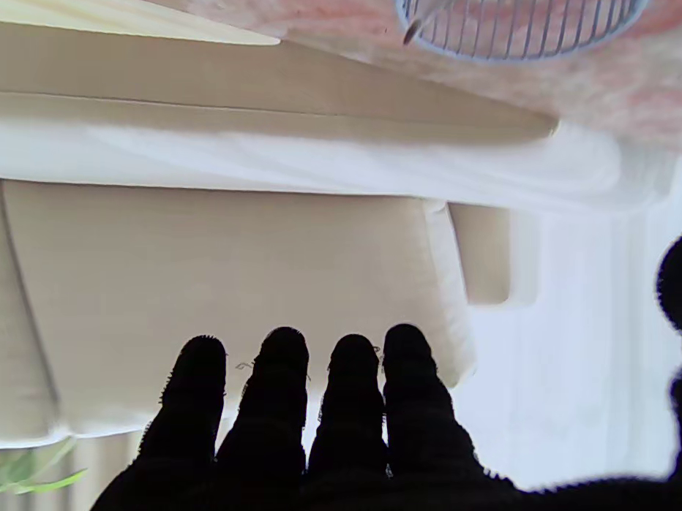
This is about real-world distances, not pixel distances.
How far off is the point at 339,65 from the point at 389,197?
0.504ft

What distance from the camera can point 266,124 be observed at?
0.397 m

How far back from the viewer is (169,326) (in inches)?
15.04

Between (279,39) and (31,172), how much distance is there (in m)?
0.262

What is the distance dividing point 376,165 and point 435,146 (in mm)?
81

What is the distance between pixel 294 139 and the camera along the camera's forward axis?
0.406 m

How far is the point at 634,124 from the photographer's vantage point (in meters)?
0.509

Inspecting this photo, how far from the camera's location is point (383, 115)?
443mm

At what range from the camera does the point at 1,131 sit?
1.066ft

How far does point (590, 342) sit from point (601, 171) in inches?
9.93

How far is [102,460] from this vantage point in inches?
14.74

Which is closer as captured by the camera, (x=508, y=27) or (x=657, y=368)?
(x=508, y=27)

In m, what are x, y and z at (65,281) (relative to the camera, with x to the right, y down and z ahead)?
(-0.243, 0.023, 0.354)

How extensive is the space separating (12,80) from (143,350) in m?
0.255

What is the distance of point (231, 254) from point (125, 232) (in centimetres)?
9.7

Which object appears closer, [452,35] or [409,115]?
[452,35]

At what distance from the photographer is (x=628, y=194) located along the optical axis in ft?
2.005

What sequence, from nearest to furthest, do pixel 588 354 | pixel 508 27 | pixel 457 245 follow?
pixel 508 27 < pixel 457 245 < pixel 588 354

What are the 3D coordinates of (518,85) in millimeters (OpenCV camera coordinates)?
(199, -192, 444)

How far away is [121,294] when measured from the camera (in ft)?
1.210

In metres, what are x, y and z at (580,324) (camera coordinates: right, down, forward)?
(0.340, 0.099, 0.563)

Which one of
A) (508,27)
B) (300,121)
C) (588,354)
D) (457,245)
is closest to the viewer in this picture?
(508,27)

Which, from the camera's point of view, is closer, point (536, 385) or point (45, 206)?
point (45, 206)
